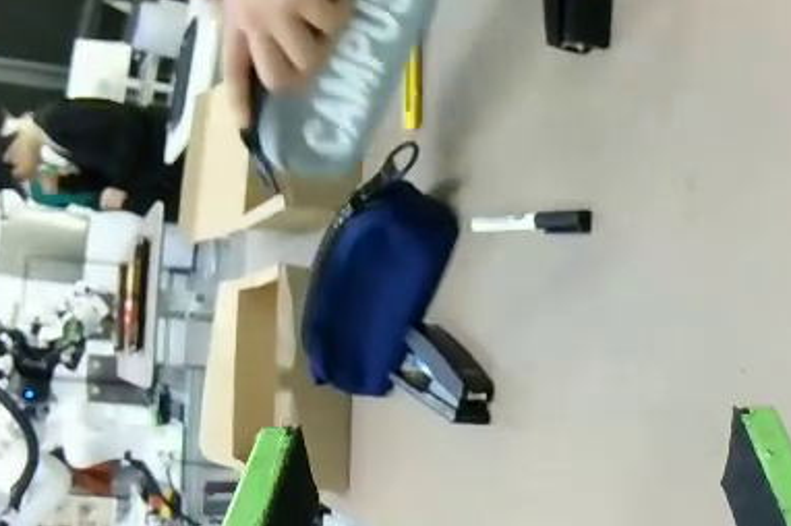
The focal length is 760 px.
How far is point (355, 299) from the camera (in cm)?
65.2
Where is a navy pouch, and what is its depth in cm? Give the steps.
Location: (386, 247)
Opposite edges: (321, 242), (434, 293)
Span in the image = √((434 − 321)² + (293 − 242)²) = 124 px
True span ≈ 10.6 cm
Depth = focal length × true span ÷ span in the image = 760 × 10.6 ÷ 124 = 65.0 cm
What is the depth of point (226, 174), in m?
1.00
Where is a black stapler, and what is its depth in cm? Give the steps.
Location: (437, 373)
Opposite edges: (430, 406), (466, 350)
Span in the image = √((466 − 430)² + (406 − 350)²) = 67 px
True span ≈ 5.1 cm
Depth = focal length × true span ÷ span in the image = 760 × 5.1 ÷ 67 = 57.9 cm
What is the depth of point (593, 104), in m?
0.49
